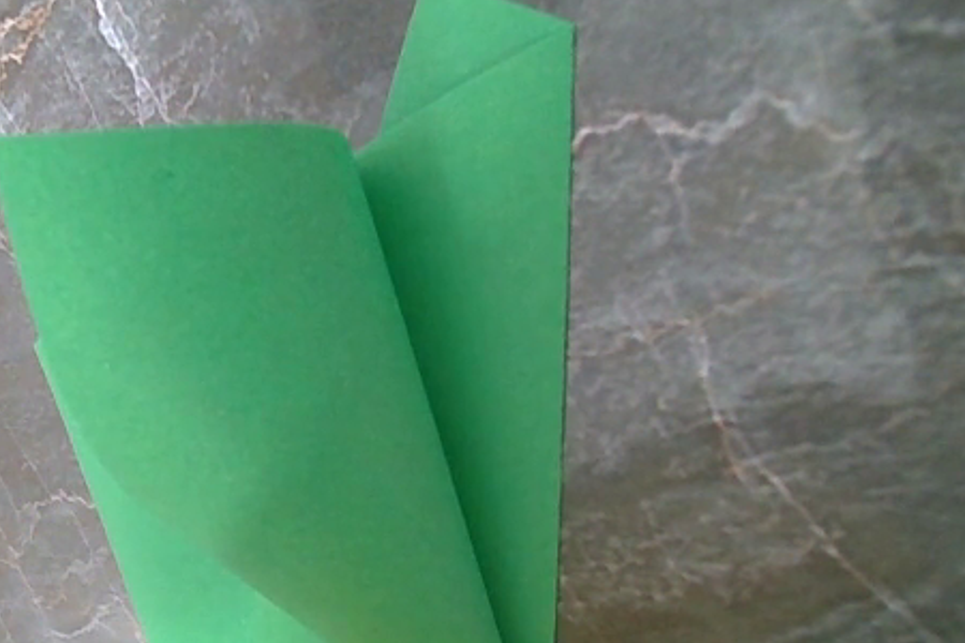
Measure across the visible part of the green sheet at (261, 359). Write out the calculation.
Actual size ≈ 4.1 cm
Endpoints: (42, 356), (563, 365)
Apparent size = √((563 - 42)² + (365 - 356)²) = 521 px
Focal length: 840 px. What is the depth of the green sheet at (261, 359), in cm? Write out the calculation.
Depth = focal length × actual size / apparent size = 840 × 4.1 / 521 = 6.6 cm
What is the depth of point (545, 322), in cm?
6.7
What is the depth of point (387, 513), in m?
0.07
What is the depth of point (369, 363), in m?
0.07
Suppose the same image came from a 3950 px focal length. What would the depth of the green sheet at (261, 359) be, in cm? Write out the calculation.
Depth = focal length × actual size / apparent size = 3950 × 4.1 / 521 = 31.1 cm
